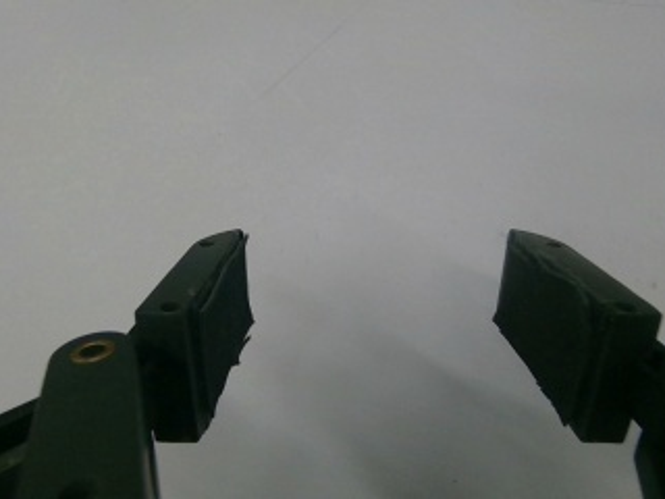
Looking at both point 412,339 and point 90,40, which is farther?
point 90,40

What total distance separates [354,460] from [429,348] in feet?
0.117

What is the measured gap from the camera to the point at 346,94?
0.209m

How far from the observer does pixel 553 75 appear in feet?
0.644

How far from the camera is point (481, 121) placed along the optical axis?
18.3 centimetres

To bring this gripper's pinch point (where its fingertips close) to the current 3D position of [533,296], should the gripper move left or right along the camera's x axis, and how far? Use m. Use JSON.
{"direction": "right", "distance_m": 0.028}

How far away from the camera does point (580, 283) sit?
0.242 feet

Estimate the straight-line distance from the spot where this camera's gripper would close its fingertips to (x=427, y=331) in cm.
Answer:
2.8

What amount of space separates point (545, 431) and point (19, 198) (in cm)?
21.7

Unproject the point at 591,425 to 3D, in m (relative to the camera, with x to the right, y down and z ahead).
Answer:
(0.042, 0.028, 0.072)

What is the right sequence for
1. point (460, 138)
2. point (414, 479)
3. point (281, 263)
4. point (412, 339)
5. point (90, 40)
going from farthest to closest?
point (90, 40)
point (460, 138)
point (281, 263)
point (412, 339)
point (414, 479)

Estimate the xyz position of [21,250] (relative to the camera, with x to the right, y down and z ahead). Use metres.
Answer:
(-0.121, 0.000, 0.176)

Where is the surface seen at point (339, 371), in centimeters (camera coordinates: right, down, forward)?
(0.2, 3.3, 12.4)

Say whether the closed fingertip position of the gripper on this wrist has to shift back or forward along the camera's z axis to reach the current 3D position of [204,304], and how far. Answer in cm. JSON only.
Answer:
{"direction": "back", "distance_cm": 3.9}

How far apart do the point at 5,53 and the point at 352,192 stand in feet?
0.919

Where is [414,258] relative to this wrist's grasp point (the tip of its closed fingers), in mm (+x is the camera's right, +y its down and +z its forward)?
(16, -4, 32)

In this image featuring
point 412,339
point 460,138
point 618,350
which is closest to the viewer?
point 618,350

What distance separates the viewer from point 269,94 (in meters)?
0.218

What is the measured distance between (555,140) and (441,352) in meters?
0.101

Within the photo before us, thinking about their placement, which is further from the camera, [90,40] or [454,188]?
[90,40]

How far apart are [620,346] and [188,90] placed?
224 millimetres

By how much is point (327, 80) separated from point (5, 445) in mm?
197

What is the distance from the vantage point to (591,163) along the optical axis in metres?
0.160

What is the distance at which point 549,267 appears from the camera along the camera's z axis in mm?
81

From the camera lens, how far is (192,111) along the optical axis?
0.219 metres

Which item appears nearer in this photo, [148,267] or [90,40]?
[148,267]

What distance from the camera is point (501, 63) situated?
0.208m
